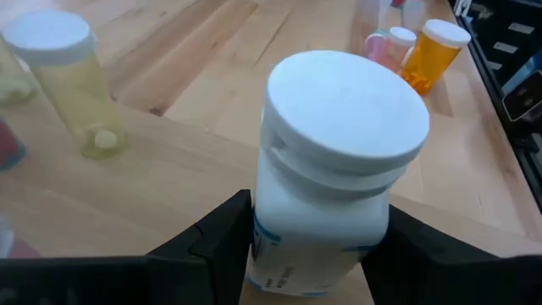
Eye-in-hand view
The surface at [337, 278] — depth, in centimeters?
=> 9.5 cm
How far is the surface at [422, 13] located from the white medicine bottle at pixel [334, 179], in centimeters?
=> 55.6 cm
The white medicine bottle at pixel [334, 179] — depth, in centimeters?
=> 6.2 cm
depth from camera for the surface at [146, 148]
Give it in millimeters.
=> 150 mm
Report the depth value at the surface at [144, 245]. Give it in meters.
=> 0.118 m
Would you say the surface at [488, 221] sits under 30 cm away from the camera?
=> yes
